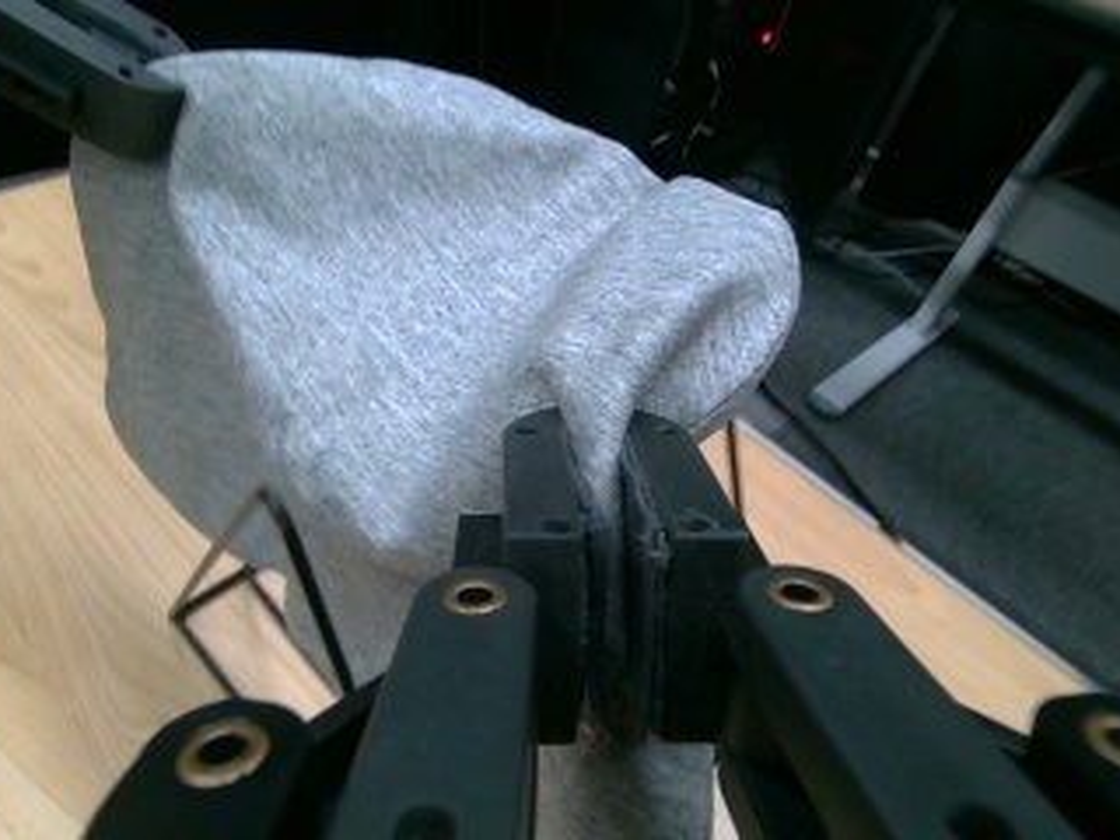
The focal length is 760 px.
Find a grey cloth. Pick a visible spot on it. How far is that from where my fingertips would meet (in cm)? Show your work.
Where the fingertips would meet: pixel (583, 464), depth ≈ 11.2 cm
Grey cloth: pixel (397, 267), depth ≈ 17.5 cm
Forward = object depth - fingertip depth = 17.5 - 11.2 = 6.3 cm
Right of the fingertips ≈ -3.8 cm
Down from the fingertips ≈ -4.1 cm
Distance = √(forward² + right² + down²) = √(6.3² + (-3.8)² + (-4.1)²) = 8.4 cm
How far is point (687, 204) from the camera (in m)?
0.164
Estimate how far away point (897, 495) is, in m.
1.303
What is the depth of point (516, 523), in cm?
8.1
